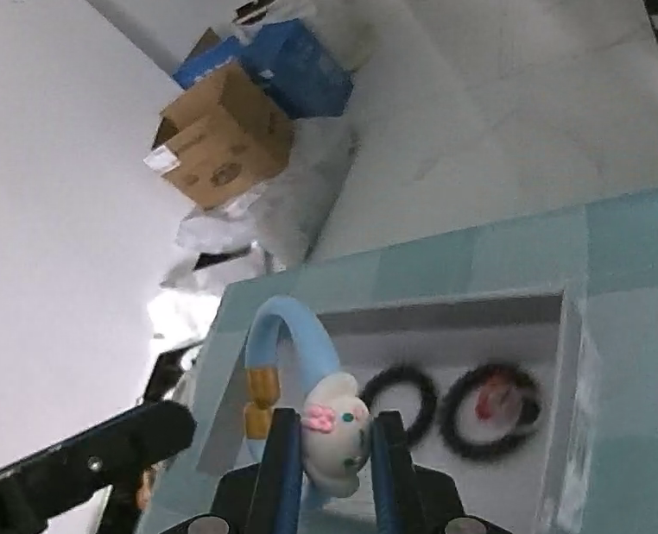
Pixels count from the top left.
Is the shallow grey rectangular tray at (568, 380) or the spot at (389, 28) the nearer one? Tell me briefly. Answer: The shallow grey rectangular tray at (568, 380), I think.
Determine whether the spot at (15, 419) is positioned farther from the camera than the spot at (429, 97). Answer yes or no. Answer: no
How far back from the lens is the spot at (1, 243)? No need to be exact. Tell me briefly. Answer: It's about 95 cm away.
